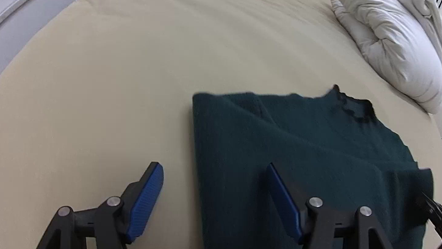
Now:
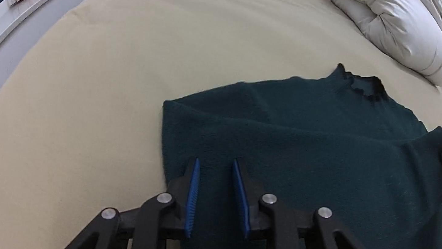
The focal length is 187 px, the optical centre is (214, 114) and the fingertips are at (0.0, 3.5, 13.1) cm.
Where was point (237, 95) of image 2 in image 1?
[247, 104]
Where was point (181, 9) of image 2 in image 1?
[192, 13]
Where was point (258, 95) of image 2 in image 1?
[264, 106]
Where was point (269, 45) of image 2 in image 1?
[272, 59]
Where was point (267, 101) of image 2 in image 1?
[271, 113]
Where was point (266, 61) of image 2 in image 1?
[268, 75]
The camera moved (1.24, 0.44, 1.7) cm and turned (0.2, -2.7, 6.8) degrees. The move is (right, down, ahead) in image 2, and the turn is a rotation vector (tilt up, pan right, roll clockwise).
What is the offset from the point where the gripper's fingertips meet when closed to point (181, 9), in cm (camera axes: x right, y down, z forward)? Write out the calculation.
Same point in image 1: (192, 13)
Lens distortion: too large to triangulate
Estimated depth: about 26.1 cm
Right of the camera: about -5.3 cm
Down from the camera: about -16.7 cm
From the fingertips = (right, down, depth) - fingertips = (-5.3, -16.7, 26.1) - (0.0, 3.5, 13.1) = (-5.3, -20.2, 13.0) cm
Between the fingers? no
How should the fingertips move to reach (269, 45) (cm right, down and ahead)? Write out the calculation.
Same point in image 1: (272, 59)
Lens distortion: small
Without the rotation = (272, 59) rotated by (-0.2, 2.7, -6.8) degrees = (275, 52)
Shift in y = 52 - 45 = 7 px, too small to triangulate
Estimated depth: about 22.4 cm
Right of the camera: about 7.2 cm
Down from the camera: about -9.1 cm
From the fingertips = (right, down, depth) - fingertips = (7.2, -9.1, 22.4) - (0.0, 3.5, 13.1) = (7.2, -12.6, 9.3) cm
Between the fingers? no
